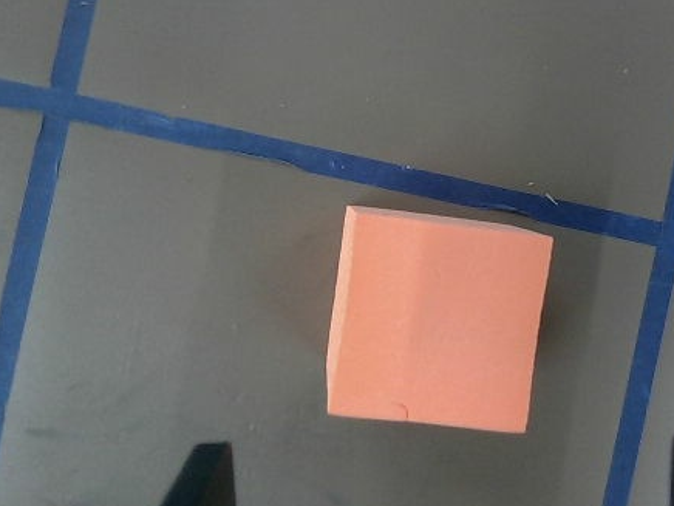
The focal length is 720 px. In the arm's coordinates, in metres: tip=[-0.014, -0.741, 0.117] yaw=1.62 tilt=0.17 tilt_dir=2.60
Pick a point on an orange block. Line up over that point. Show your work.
Orange block: at (438, 319)
Spot straight below the gripper: (419, 400)
Error right in the picture ≈ 0.006 m
Error up in the picture ≈ 0.024 m
Picture right, in the arm's axes = (cos(yaw), sin(yaw)) = (cos(1.62), sin(1.62)) = (-0.049, 0.999)
Picture up, in the arm's axes = (-sin(yaw), cos(yaw)) = (-0.999, -0.049)
Move = error right × picture right + error up × picture up = 0.006 × (-0.049, 0.999) + 0.024 × (-0.999, -0.049) = (-0.024, 0.005) m
New position = tip + move = (-0.014, -0.741) + (-0.024, 0.005) = (-0.038, -0.736) m
Distance to move = √((-0.024)² + 0.005²) = 0.025 m
Lined up to begin with (within 0.02 m)? 0.025 ≥ 0.02, so no
